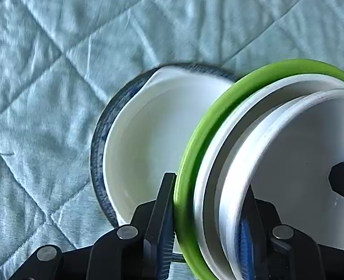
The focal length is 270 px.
| depth gap the white bowl at (145,138) vs the spot at (194,166) | 0.126 m |
| depth gap the quilted blue cloth at (30,0) vs the spot at (246,176) | 0.141 m |
| farther of the spot at (214,184) and the spot at (155,3) | the spot at (155,3) |
